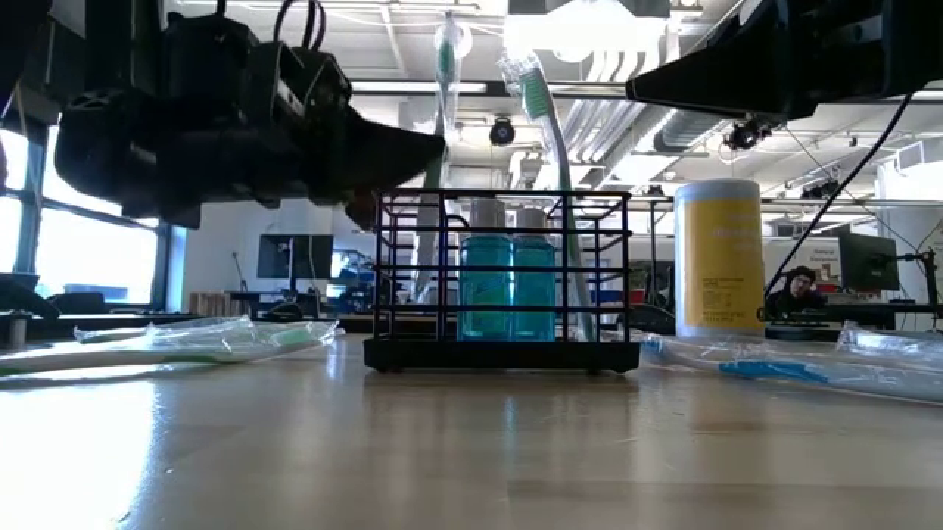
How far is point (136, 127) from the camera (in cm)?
35.0
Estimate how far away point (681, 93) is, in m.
0.26
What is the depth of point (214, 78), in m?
0.35
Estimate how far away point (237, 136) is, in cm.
33.3
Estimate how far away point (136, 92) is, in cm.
33.3
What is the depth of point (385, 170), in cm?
32.8
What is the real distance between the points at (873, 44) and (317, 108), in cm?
29.0
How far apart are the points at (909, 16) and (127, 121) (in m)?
0.43
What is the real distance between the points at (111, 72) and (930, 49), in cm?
47.7
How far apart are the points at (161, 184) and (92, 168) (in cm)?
4.1
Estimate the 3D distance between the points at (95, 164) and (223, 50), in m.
0.12
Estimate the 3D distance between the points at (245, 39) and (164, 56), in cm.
6.1
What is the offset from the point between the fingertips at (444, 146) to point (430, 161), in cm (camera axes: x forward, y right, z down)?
0.3, -1.0, 1.0
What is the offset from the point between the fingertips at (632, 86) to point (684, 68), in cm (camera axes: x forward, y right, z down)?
-2.2, 2.0, -0.1
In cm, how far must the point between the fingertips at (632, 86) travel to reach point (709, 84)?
4.2
